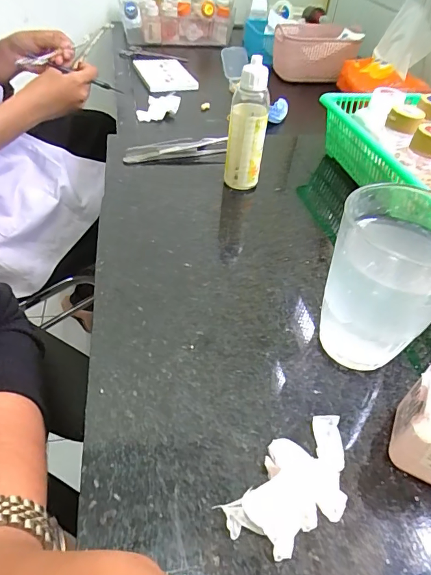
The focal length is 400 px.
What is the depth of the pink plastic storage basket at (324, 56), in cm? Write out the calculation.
Endpoints: (273, 52), (358, 52)
Actual span ≈ 17.4 cm
Apparent span = 358 - 273 = 85 px
Depth = focal length × actual span / apparent span = 400 × 17.4 / 85 = 81.9 cm
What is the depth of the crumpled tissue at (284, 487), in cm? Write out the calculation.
Endpoints: (230, 538), (343, 450)
Actual span ≈ 6.7 cm
Apparent span = √((343 - 230)² + (538 - 450)²) = 143 px
Depth = focal length × actual span / apparent span = 400 × 6.7 / 143 = 18.7 cm
